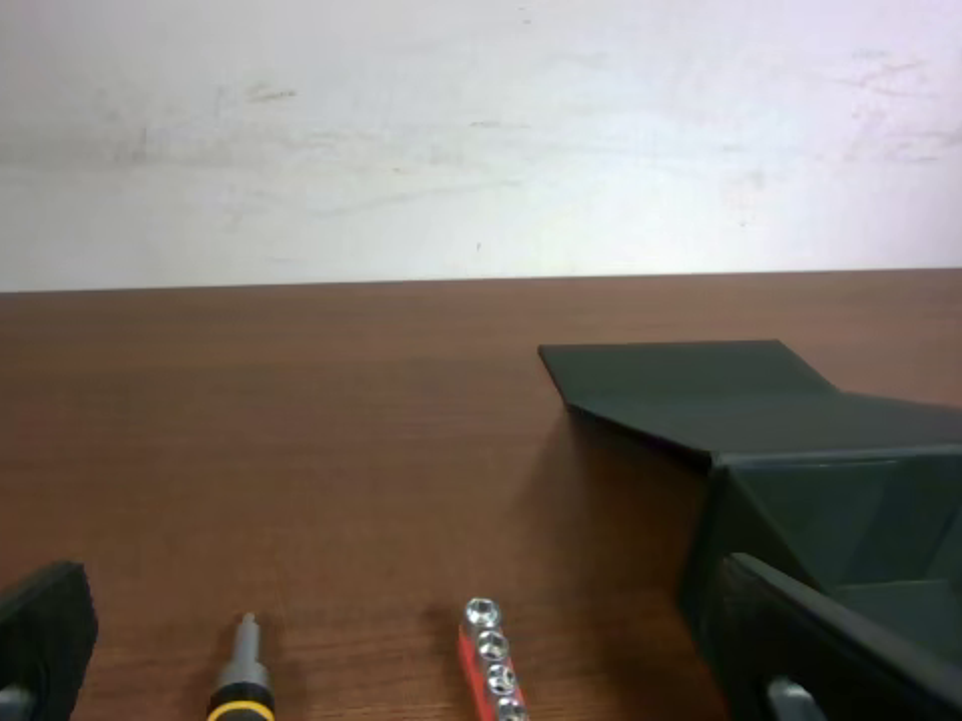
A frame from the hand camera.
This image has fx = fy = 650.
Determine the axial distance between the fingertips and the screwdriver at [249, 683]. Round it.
~0.09 m
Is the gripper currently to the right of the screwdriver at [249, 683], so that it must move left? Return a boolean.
True
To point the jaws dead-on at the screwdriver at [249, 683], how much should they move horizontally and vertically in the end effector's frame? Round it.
0.06 m to the left, then 0.14 m down
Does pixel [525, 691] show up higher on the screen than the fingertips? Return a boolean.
False
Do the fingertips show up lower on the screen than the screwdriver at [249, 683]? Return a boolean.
False
